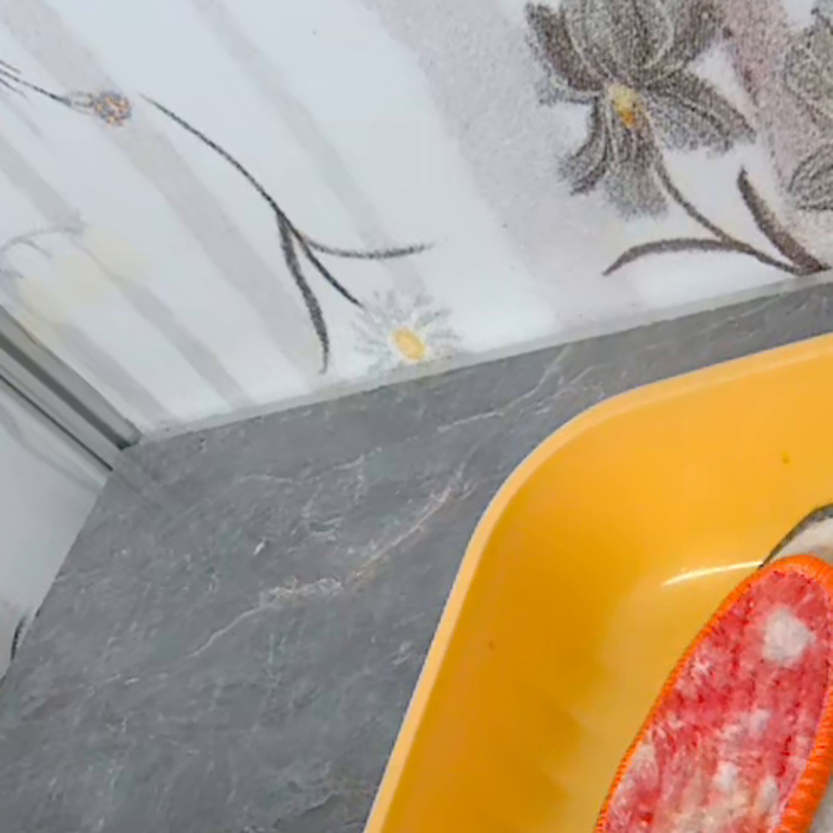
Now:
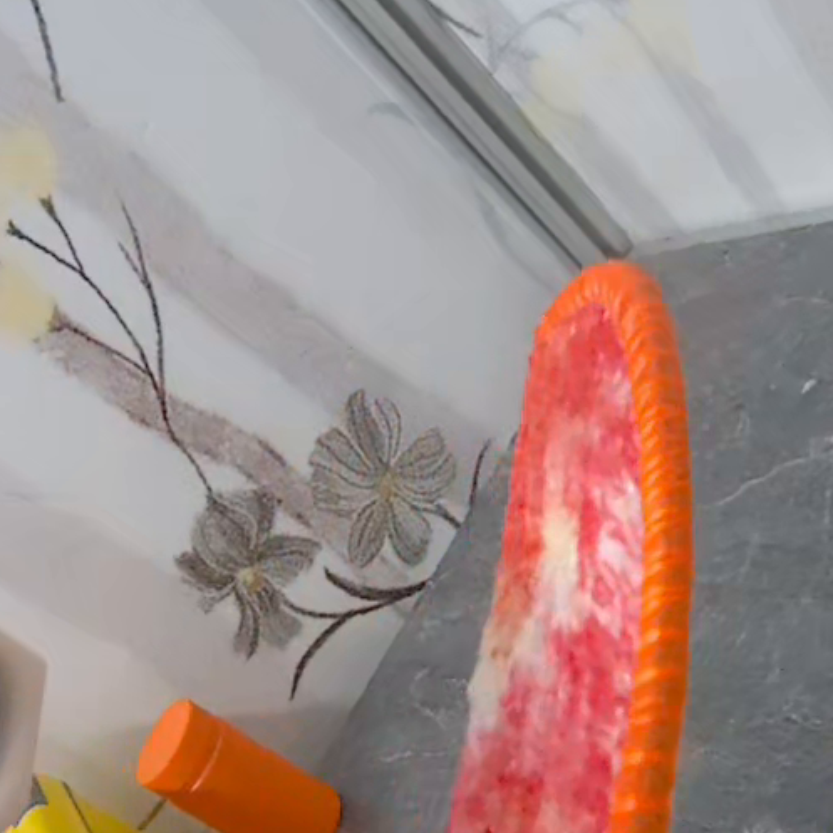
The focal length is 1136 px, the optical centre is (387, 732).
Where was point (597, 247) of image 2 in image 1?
[108, 438]
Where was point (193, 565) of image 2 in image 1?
out of view
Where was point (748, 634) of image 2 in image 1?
[214, 763]
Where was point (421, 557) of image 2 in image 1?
out of view
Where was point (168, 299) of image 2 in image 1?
out of view
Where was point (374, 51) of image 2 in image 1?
out of view
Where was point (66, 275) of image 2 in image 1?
out of view
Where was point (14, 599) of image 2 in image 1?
out of view
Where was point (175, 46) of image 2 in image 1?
out of view
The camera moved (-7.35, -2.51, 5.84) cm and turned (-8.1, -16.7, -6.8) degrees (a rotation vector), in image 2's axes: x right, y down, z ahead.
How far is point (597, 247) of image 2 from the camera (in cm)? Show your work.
Same point in image 1: (108, 438)
Lens distortion: small, but non-square pixels can throw off triangulation
Depth by eye ≈ 77.0 cm
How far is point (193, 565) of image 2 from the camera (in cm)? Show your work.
Same point in image 1: out of view, so can't triangulate
Depth by eye ≈ 73.3 cm
